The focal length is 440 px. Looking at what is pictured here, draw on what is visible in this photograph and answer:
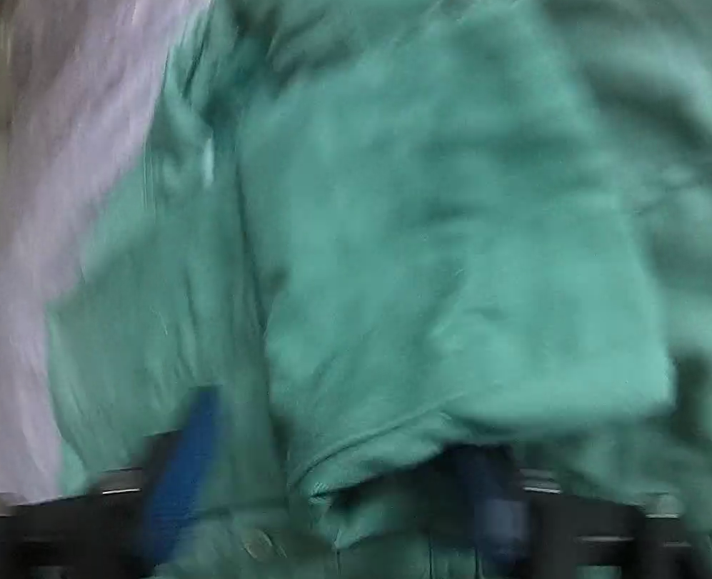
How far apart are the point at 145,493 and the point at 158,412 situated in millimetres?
192

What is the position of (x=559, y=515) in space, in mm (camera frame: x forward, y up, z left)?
(68, -42, -38)

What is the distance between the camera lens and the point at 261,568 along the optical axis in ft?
0.57

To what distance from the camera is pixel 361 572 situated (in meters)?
0.14

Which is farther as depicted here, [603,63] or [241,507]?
[241,507]

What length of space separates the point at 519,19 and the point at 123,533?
18.2 cm

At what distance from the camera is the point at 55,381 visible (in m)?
0.35

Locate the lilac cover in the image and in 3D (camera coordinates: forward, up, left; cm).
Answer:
(108, 98), at (42.3, 22.4, 28.5)

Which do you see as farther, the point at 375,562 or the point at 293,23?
the point at 293,23

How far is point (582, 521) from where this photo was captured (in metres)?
0.07

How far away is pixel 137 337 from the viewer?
27.1cm

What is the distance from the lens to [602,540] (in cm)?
6.0

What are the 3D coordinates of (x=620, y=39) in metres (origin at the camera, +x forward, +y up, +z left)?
(0.106, 0.079, -0.087)

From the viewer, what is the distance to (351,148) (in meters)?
0.16

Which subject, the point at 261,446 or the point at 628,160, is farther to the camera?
the point at 261,446

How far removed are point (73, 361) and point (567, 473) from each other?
0.39 m

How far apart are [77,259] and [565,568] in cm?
43.5

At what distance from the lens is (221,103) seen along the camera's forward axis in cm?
24.1
